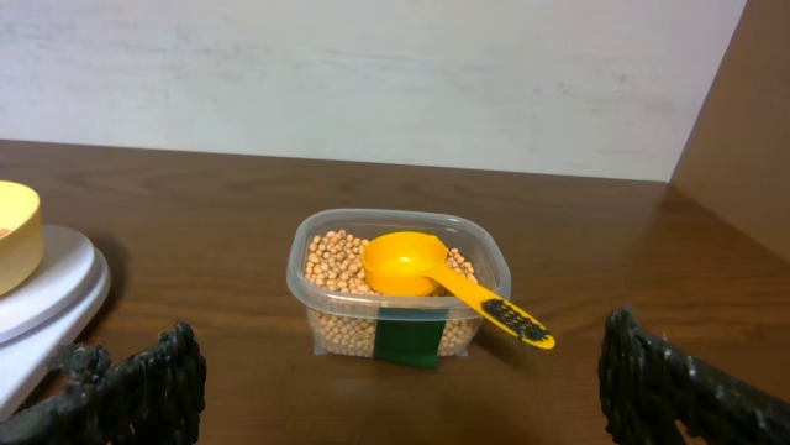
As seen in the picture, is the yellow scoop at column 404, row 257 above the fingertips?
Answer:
yes
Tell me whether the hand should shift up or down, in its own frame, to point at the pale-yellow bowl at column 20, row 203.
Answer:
down
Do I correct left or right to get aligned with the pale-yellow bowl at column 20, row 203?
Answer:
left
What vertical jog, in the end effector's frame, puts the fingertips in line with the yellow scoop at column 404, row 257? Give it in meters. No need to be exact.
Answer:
down by 0.08 m
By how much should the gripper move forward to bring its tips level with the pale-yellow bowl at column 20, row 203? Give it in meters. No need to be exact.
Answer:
0.20 m
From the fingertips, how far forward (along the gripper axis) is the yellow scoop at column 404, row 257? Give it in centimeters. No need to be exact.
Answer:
20 cm
